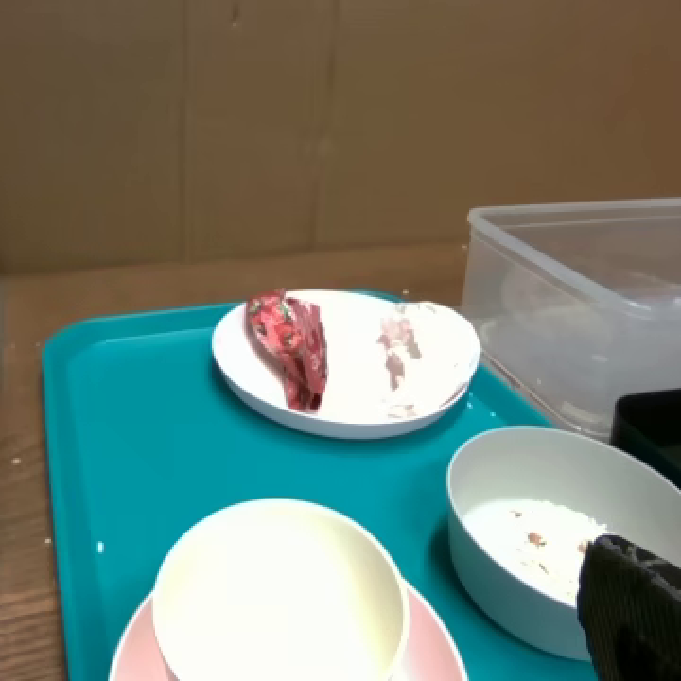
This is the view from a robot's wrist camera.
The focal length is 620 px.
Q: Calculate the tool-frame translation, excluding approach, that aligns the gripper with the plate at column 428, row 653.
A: right 51 millimeters, then down 127 millimeters
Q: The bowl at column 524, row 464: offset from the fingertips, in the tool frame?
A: right 130 millimeters, then down 136 millimeters, then forward 202 millimeters
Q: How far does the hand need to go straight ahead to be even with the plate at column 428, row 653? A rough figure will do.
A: 79 millimeters
